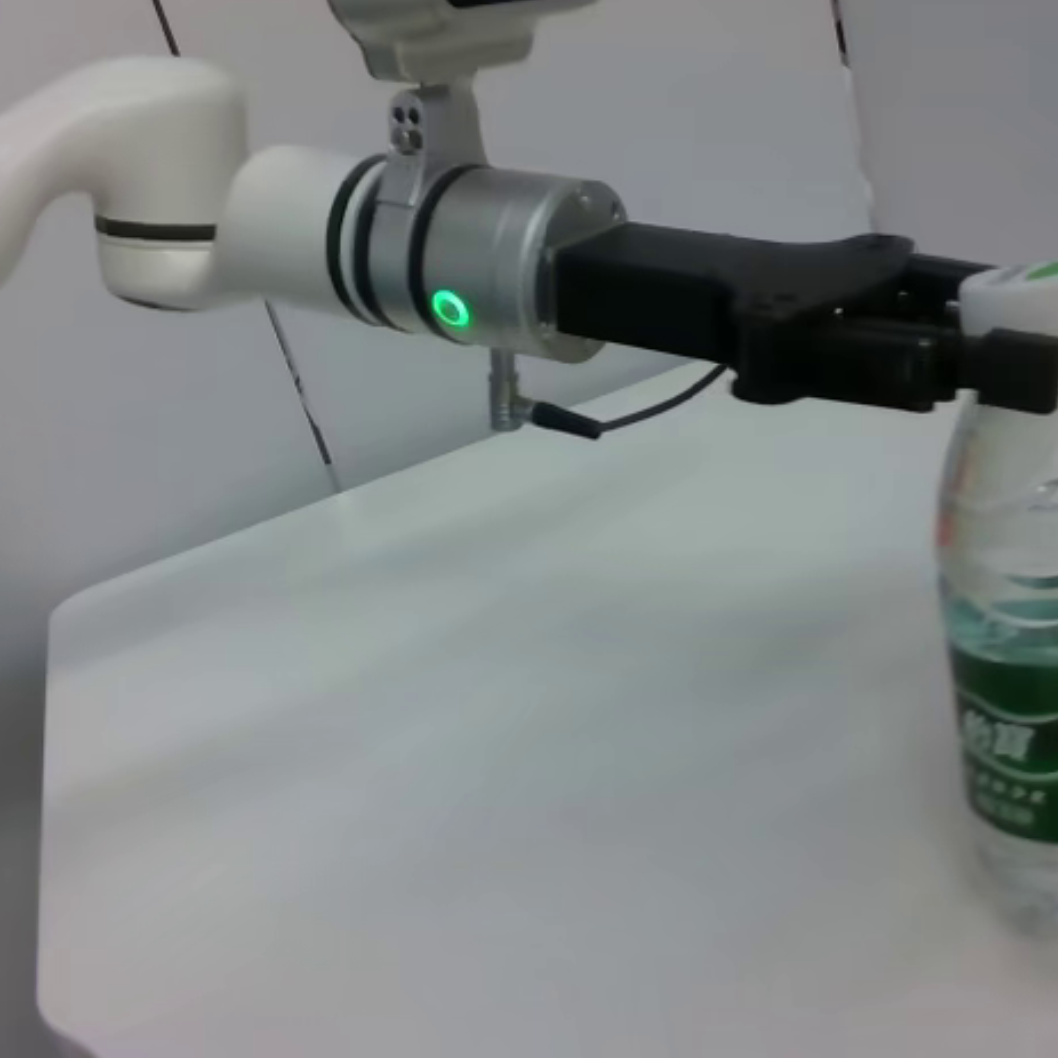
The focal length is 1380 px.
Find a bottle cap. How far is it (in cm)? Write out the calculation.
Position in the image: (1045, 298)
Edge pixels: (1028, 266), (1028, 330)
Size in pixels = 330 - 266 = 64 px
Real size ≈ 1.8 cm
Depth = focal length · real size / size in pixels = 1380 · 1.8 / 64 = 38.8 cm
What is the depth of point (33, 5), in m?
0.76
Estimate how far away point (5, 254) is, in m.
0.47
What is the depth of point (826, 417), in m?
0.81
